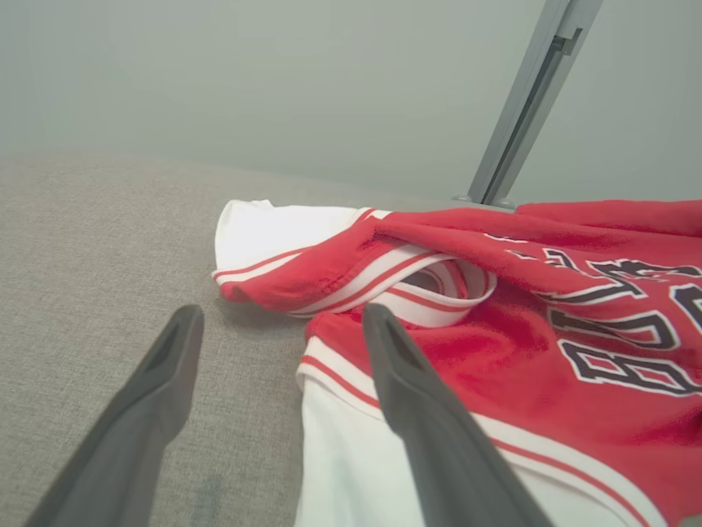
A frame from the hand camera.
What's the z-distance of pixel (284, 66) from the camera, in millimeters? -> Roughly 585mm.
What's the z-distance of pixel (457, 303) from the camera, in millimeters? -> Roughly 212mm.
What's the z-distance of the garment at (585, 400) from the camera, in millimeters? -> Roughly 194mm.
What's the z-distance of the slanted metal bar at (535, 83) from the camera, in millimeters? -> Roughly 630mm.
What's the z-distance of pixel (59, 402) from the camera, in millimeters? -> Roughly 156mm.
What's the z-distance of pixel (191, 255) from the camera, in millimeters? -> Roughly 247mm.
